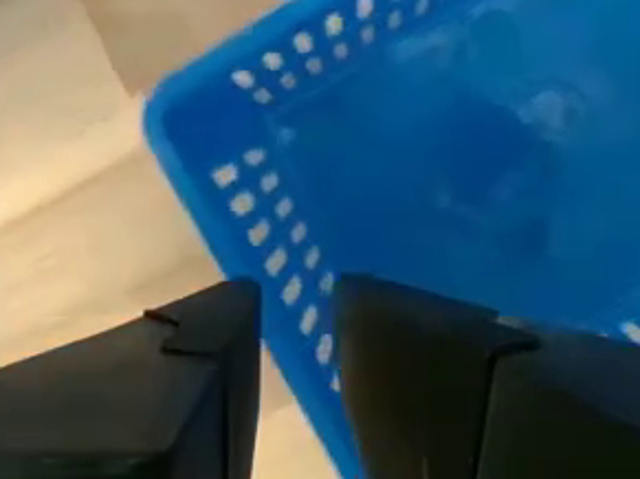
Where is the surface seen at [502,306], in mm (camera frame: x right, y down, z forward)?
(46, 17, 193)

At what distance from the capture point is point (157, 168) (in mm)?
186

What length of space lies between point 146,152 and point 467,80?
85 mm

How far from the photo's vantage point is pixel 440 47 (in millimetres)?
184

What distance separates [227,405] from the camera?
66mm

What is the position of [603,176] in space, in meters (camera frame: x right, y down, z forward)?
(0.071, -0.016, 0.190)

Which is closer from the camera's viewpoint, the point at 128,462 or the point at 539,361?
the point at 128,462

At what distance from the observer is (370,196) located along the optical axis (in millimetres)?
189

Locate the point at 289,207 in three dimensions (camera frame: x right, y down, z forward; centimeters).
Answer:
(-0.8, -0.8, 18.2)

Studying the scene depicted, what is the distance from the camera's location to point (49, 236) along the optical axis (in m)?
0.187

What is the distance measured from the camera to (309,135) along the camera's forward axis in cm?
18.6

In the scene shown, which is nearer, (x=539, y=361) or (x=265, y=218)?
(x=539, y=361)

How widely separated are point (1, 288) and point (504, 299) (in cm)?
13.5

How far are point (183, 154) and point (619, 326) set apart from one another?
0.125 meters

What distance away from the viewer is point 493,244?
19.2cm

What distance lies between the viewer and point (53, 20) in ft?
0.591

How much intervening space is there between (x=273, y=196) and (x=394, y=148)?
35 millimetres

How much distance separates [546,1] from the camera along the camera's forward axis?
0.602 feet

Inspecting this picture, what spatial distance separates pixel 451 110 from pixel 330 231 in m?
0.044

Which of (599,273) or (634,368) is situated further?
(599,273)

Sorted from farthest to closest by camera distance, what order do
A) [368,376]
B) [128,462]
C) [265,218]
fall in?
[265,218], [368,376], [128,462]

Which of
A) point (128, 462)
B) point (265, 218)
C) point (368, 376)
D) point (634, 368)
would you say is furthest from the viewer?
point (265, 218)

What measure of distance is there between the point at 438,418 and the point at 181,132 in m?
0.087
